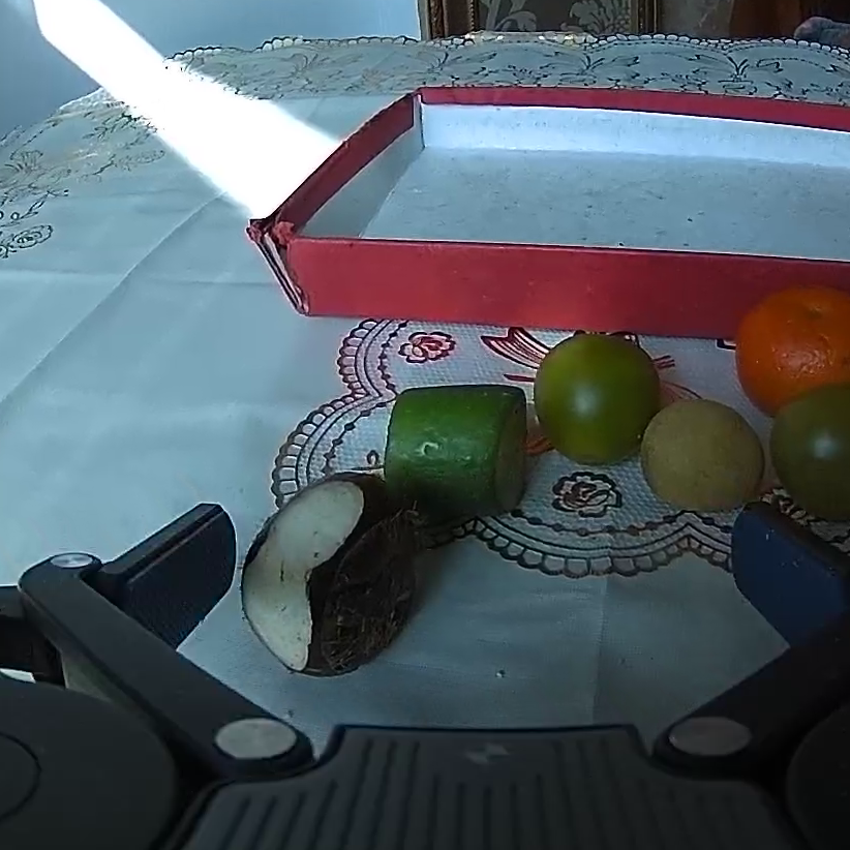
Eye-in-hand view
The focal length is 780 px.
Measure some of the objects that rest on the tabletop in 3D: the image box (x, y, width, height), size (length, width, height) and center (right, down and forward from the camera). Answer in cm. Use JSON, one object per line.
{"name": "brown taro piece", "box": [241, 474, 179, 201], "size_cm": [3.4, 2.1, 3.7], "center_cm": [-1.7, 3.4, 15.1]}

